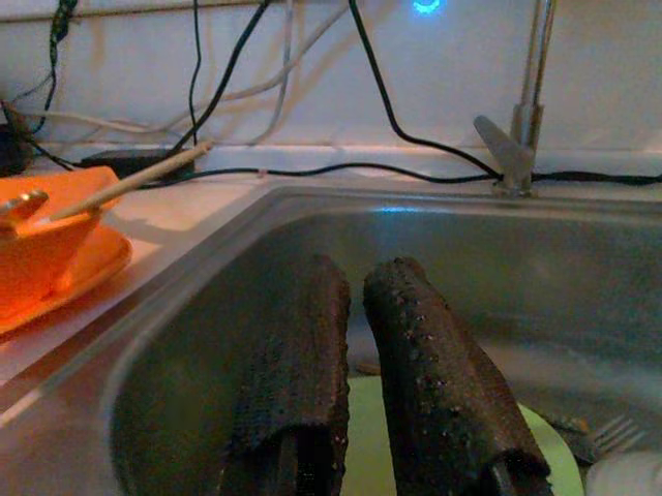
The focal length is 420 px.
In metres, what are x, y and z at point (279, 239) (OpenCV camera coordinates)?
(-0.048, -0.003, 0.378)

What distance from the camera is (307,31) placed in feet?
1.434

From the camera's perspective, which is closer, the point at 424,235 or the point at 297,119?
the point at 424,235

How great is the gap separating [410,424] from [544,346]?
0.429 meters

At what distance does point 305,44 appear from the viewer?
1.400 ft

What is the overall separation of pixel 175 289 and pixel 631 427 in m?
0.401

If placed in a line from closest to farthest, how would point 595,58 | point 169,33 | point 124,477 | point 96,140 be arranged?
point 124,477, point 595,58, point 169,33, point 96,140

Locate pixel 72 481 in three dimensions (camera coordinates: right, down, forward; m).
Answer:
(-0.092, 0.085, 0.146)

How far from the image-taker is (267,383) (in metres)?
0.062

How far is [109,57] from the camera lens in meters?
0.524

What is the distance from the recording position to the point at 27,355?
8.25 inches

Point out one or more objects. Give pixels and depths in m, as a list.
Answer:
- matching orange plate (62, 274): 0.239 m

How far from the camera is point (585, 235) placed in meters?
0.381

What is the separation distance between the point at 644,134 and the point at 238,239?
0.421 metres

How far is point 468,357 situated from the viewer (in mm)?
65

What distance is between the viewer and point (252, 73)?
0.476 m

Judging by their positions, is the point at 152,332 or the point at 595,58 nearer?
the point at 152,332

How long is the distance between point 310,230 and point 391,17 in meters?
0.237
